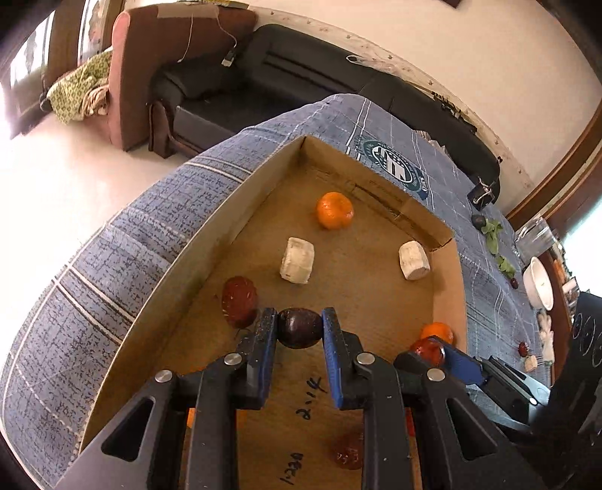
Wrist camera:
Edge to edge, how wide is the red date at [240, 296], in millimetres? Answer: 21 millimetres.
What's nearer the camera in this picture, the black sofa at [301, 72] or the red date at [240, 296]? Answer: The red date.
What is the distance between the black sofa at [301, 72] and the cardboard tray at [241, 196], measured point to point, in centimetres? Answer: 131.9 centimetres.
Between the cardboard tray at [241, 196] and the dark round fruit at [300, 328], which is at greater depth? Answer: The cardboard tray.
